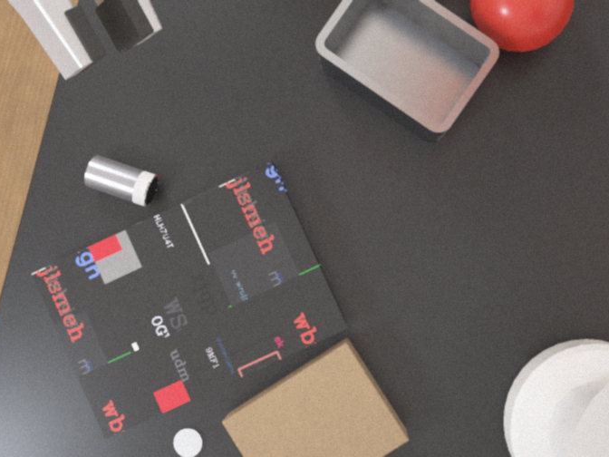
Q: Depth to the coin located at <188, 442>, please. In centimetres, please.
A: ~61.2 cm
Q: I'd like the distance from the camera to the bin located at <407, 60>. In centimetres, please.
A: ~60.4 cm
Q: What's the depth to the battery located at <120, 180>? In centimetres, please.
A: ~59.5 cm
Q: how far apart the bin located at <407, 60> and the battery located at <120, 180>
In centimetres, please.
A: ~24.1 cm
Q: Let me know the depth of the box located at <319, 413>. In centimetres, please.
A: ~57.2 cm
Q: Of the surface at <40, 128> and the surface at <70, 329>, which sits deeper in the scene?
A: The surface at <40, 128>
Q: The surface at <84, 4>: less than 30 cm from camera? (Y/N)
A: N
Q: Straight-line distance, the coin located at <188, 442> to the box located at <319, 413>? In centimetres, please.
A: ~11.5 cm
